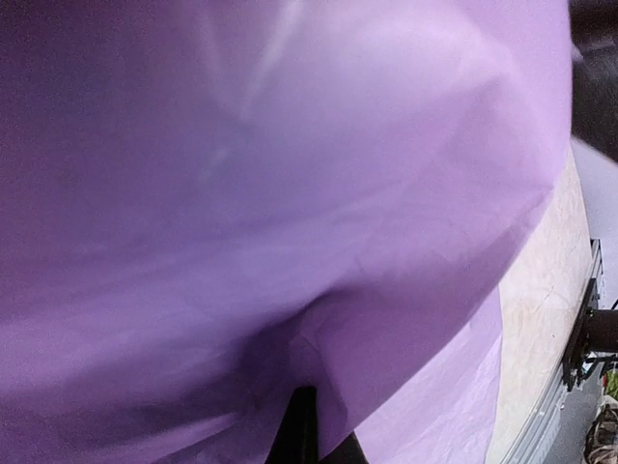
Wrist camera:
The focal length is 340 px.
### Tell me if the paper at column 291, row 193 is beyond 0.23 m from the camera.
Nope

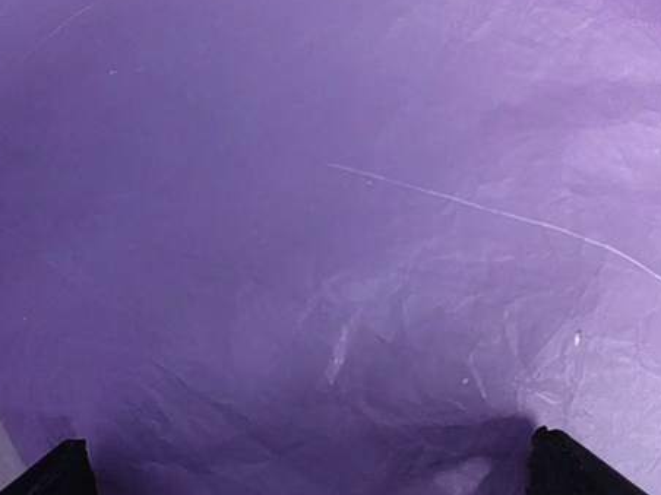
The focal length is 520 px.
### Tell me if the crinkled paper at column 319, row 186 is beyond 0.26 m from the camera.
Nope

